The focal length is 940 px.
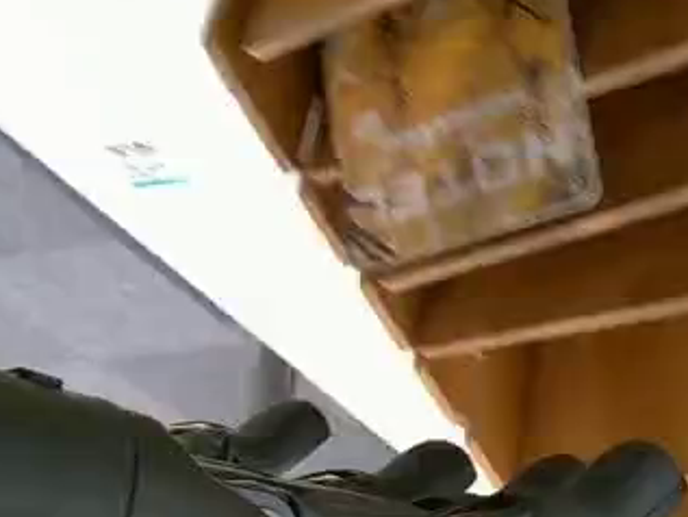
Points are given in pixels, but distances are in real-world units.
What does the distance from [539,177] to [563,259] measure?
4.7 cm

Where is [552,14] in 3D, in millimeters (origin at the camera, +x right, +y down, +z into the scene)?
(37, -44, 164)

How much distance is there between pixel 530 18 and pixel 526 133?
2.1cm

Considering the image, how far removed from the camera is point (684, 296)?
0.598 ft

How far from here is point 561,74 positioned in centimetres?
16.2

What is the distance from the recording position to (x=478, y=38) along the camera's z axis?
0.567 feet

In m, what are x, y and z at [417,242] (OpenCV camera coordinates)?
(0.014, -0.003, 0.178)

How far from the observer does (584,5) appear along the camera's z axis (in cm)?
16.7

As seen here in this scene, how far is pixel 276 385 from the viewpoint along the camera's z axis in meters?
1.606

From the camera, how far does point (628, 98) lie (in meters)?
0.182

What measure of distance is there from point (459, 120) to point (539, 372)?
4.09 inches

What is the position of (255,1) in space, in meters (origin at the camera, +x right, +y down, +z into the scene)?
(-0.017, -0.050, 0.184)

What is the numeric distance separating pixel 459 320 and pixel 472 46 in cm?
6.8

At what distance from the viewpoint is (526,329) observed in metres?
0.202

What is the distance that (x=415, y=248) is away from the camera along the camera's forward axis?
0.178 m

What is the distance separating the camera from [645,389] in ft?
0.759
